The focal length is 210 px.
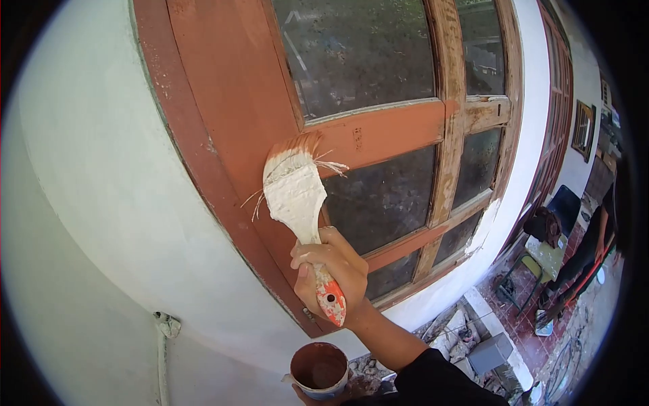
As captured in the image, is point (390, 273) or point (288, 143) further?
point (390, 273)

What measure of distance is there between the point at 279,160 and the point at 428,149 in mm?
256

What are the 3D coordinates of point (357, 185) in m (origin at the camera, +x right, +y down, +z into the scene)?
(0.068, -0.031, 0.312)

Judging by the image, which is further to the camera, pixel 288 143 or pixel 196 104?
pixel 288 143

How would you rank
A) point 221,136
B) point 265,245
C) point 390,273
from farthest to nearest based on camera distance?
point 390,273
point 265,245
point 221,136

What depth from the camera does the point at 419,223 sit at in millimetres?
415

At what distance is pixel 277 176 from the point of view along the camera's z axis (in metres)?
0.225

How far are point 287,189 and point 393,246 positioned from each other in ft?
0.977

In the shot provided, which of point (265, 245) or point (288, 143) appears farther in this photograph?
point (265, 245)

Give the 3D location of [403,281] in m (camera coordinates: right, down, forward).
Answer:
(0.280, 0.236, 0.569)

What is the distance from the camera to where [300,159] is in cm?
22.0

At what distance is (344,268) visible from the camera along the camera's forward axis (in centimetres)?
18.3

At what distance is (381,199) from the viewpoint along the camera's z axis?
13.35 inches

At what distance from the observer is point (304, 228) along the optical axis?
0.204 m

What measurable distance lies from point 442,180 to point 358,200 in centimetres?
18.5

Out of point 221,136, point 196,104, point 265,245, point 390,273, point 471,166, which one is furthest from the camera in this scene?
point 390,273

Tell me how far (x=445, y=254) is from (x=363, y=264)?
535 mm

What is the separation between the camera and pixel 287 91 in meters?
0.195

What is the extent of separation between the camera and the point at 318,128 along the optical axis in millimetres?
231

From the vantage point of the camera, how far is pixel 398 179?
0.326m

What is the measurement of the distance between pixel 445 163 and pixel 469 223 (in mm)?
336

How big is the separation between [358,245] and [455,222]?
294 mm

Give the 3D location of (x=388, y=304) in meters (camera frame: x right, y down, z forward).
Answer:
(0.263, 0.345, 0.627)
